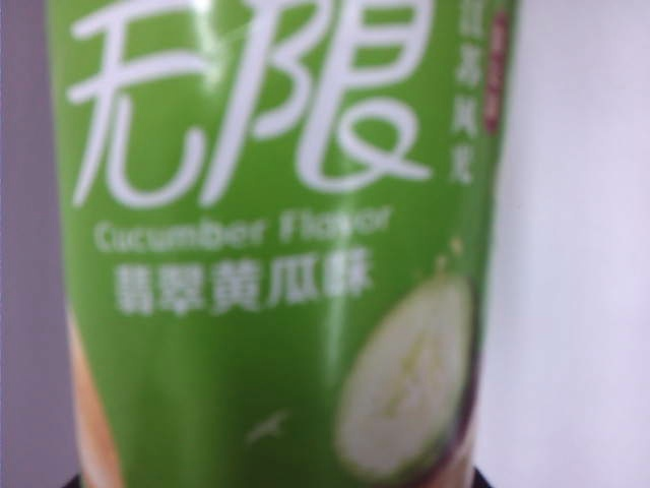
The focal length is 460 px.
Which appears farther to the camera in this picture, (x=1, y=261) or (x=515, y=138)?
(x=1, y=261)

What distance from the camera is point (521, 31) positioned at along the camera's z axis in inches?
11.33

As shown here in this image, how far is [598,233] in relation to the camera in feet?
0.90

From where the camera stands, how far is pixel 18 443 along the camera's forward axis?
50.4cm

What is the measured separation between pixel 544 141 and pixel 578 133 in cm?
1.8

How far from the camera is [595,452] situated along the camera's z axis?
0.896 feet

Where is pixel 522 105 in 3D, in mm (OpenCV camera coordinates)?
(117, -87, 288)

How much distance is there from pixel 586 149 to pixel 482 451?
0.649 ft

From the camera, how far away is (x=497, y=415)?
11.56 inches

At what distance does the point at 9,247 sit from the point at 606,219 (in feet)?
1.83

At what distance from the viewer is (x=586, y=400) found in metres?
0.28

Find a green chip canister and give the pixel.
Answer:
(275, 255)

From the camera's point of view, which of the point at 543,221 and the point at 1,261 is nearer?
the point at 543,221

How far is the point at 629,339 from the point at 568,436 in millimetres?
69

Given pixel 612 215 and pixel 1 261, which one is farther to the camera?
pixel 1 261

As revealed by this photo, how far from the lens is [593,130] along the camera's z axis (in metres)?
0.27

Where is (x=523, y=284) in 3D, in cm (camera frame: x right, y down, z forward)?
(11.8, 2.4, 28.8)

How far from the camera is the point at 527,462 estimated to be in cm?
28.7
